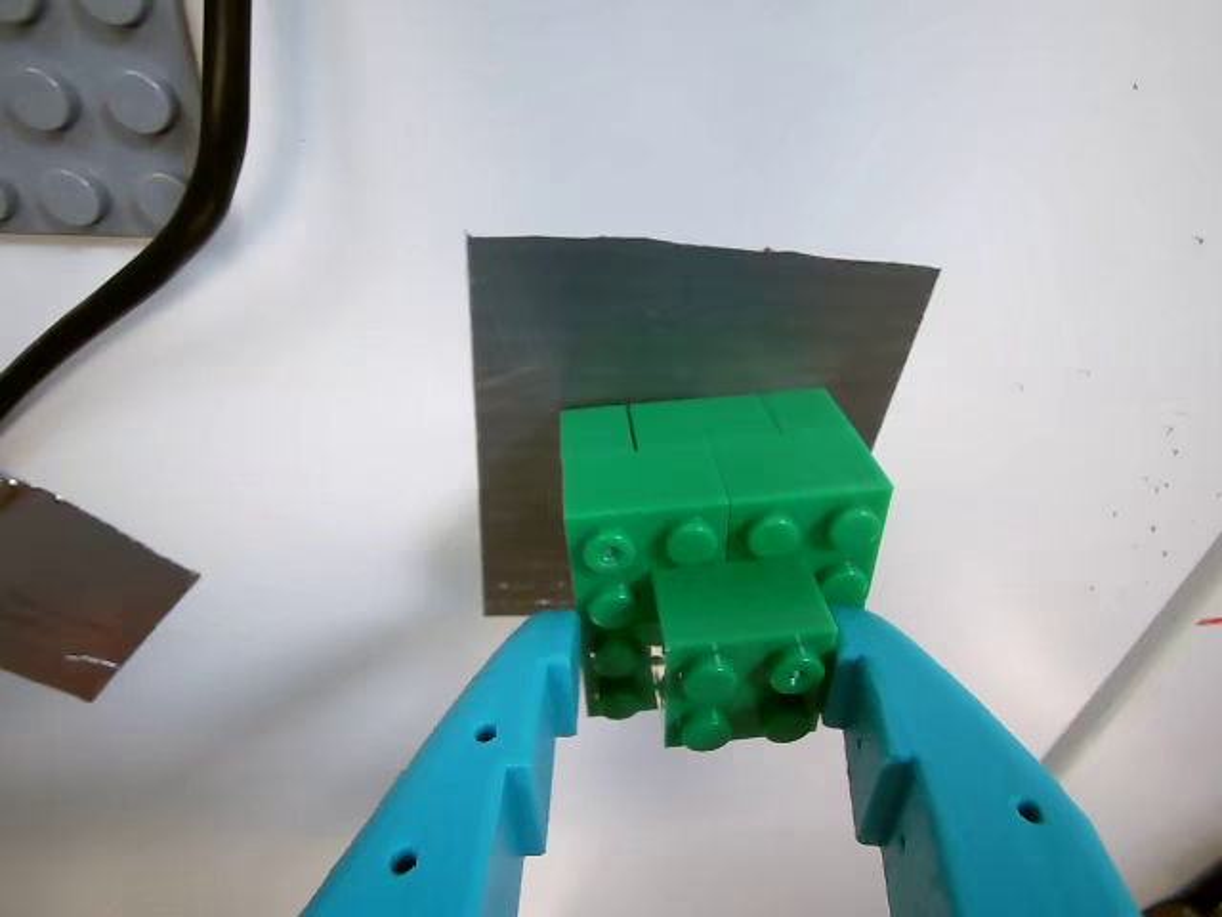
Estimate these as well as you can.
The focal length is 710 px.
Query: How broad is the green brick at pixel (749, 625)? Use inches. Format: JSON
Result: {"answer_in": 0.6}
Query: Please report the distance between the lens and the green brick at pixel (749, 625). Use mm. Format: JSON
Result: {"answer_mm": 62}
